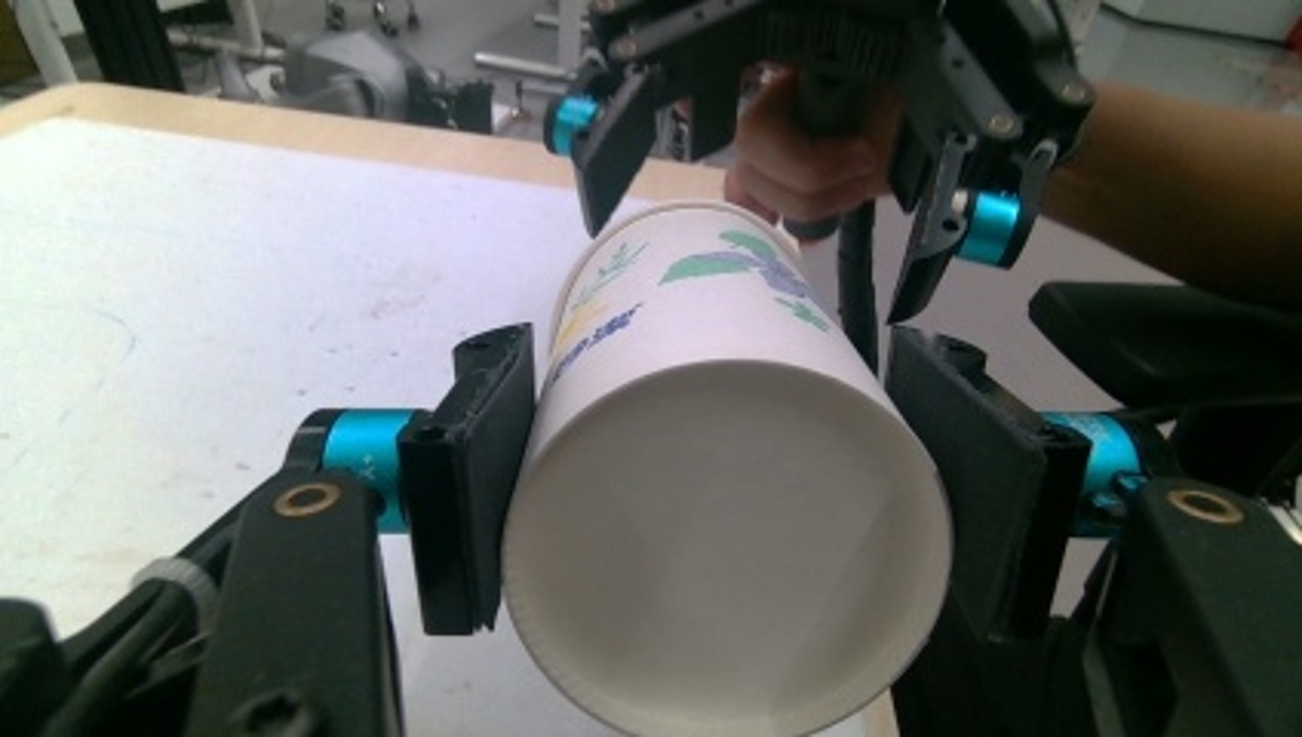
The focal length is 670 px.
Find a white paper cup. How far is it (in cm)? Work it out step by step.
Pixel: (726, 560)
Edges: (526, 468), (931, 468)
Apparent size = 931 - 526 = 405 px
Real size ≈ 4.7 cm
Distance from the camera = focal length × real size / apparent size = 670 × 4.7 / 405 = 7.8 cm
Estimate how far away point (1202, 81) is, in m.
3.642
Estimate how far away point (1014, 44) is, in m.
0.165
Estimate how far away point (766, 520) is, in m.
0.079
